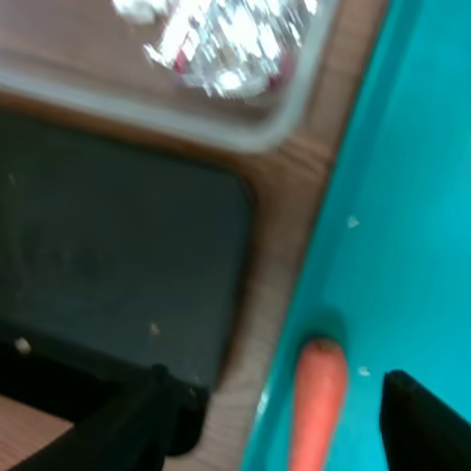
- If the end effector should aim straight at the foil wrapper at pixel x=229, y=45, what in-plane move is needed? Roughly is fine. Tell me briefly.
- About 3 cm left and 6 cm up.
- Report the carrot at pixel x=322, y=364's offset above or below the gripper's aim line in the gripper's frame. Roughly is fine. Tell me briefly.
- It's 10 cm down.
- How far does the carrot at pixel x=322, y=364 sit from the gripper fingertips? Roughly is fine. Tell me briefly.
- My estimate: 15 cm.
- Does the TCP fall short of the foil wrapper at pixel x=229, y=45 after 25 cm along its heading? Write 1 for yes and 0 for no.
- 0
